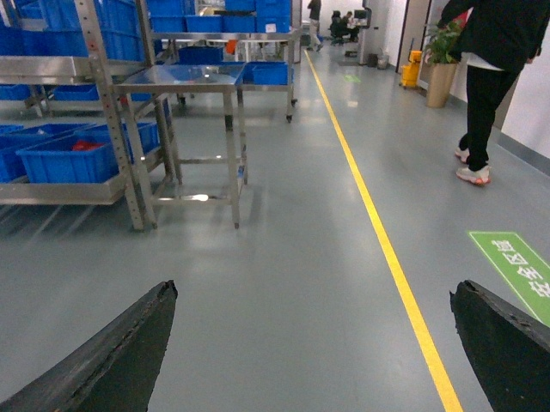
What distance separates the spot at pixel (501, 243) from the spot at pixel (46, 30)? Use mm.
~2542 millimeters
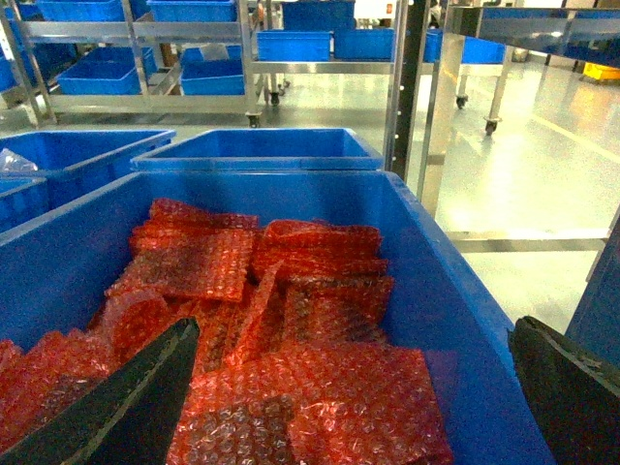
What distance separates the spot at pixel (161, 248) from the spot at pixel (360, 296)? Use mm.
~232 millimeters
